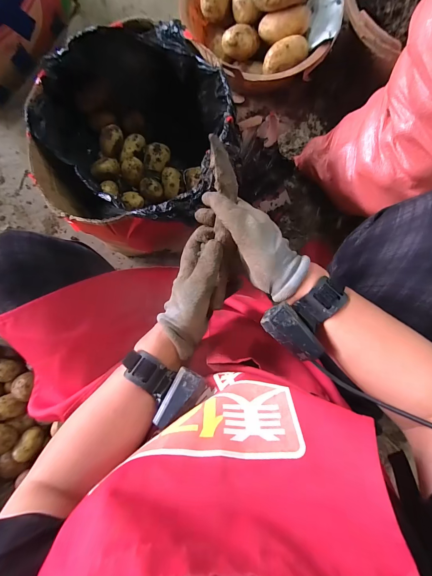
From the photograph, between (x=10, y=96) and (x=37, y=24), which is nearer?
(x=37, y=24)

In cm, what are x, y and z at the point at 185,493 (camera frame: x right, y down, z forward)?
(-2.1, 14.3, 19.4)

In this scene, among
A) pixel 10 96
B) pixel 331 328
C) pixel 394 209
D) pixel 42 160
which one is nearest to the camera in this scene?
pixel 331 328

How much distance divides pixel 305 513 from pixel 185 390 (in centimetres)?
16.5

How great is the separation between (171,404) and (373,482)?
202 mm

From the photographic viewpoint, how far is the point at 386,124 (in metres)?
0.545

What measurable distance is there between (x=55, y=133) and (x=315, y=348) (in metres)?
0.729

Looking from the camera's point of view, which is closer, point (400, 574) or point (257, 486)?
point (400, 574)

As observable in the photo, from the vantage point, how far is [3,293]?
0.356m

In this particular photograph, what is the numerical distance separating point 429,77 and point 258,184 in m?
0.385

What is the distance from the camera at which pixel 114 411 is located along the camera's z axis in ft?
1.027

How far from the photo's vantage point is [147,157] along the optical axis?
2.534 feet

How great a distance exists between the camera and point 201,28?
0.782 meters

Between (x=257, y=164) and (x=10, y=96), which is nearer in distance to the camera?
(x=257, y=164)

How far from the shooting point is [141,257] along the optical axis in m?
0.805

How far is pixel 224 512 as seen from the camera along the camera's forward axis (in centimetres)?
18.5

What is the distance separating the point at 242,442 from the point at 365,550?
10.0cm

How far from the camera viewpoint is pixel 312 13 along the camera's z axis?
69.9 cm

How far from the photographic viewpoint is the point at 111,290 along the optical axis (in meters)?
0.402

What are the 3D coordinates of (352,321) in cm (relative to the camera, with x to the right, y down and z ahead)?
(14.3, 3.5, 29.2)

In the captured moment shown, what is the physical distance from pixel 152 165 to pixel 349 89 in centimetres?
56.2

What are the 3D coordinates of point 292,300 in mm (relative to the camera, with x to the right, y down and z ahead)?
(87, 14, 318)

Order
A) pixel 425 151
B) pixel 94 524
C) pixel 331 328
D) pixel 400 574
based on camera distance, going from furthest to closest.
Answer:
pixel 425 151 → pixel 331 328 → pixel 94 524 → pixel 400 574
